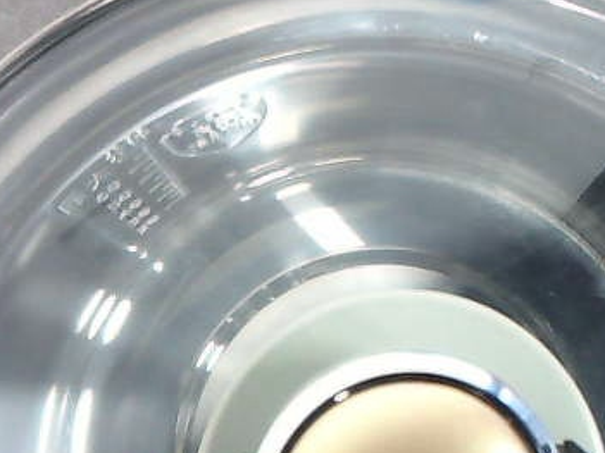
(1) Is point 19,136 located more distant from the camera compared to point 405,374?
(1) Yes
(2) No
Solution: 1
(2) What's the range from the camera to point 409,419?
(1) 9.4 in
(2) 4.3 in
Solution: 2
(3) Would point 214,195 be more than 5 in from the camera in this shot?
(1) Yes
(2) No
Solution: 1
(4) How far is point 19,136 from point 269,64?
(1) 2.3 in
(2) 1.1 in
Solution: 1
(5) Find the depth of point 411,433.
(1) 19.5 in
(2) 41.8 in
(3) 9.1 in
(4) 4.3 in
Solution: 4
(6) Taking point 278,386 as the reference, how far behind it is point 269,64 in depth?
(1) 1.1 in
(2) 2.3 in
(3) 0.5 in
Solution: 2
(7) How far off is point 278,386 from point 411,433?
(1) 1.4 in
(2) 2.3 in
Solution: 1
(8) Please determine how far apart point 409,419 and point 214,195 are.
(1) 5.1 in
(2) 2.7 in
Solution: 1
